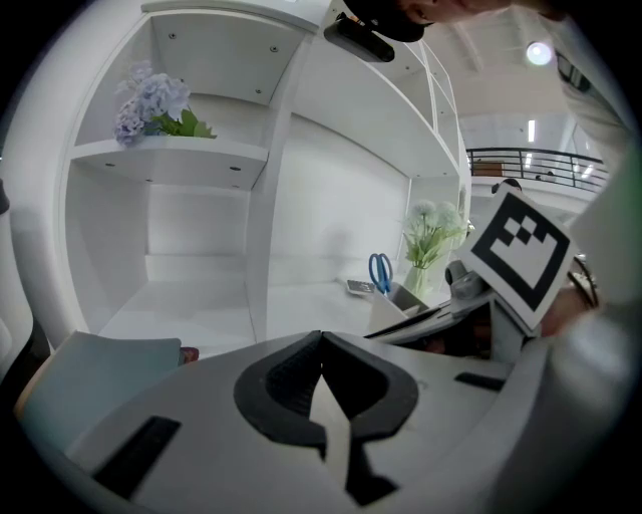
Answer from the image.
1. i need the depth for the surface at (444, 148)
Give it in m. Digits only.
0.341
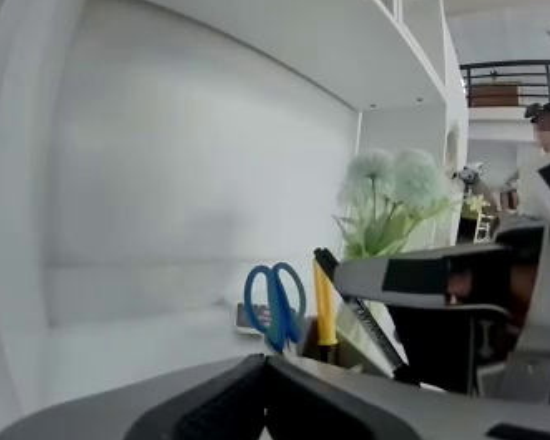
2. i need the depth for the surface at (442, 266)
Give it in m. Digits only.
0.118
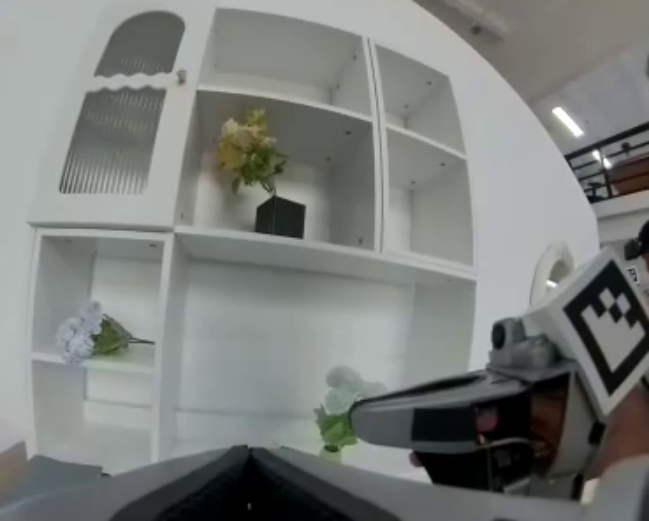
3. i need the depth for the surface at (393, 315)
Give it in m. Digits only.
0.850
